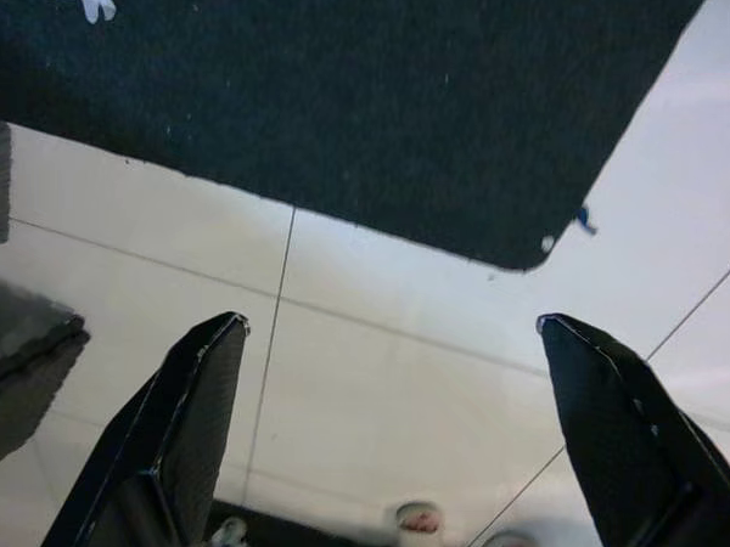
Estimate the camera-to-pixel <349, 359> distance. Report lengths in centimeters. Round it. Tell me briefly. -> I'd estimate 85 cm.
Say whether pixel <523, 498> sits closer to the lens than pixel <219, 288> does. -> no
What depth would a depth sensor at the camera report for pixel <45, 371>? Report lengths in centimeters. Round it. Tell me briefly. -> Pixel <45, 371> sits about 85 cm away.
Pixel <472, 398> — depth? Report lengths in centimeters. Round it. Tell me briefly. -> Its depth is about 85 cm.
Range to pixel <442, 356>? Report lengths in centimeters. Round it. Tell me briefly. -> Depth: 81 cm.
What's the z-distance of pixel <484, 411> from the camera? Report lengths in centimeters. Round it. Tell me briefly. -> Depth: 86 cm.
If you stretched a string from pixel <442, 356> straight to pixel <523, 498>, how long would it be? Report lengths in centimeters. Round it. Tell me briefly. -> Roughly 39 cm.
